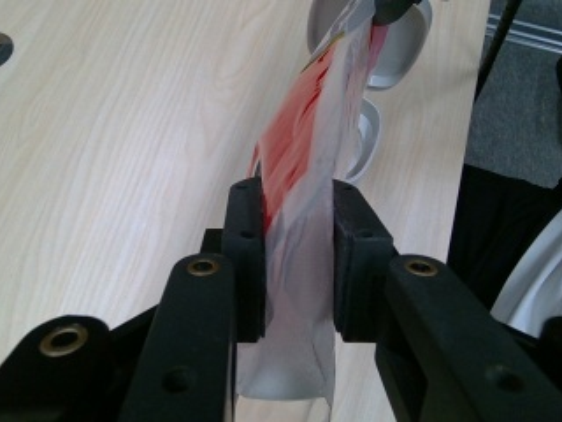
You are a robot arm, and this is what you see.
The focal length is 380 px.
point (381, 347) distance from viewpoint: 83 mm
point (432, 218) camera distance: 363 mm
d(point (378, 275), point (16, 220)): 379 mm
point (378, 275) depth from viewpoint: 86 mm
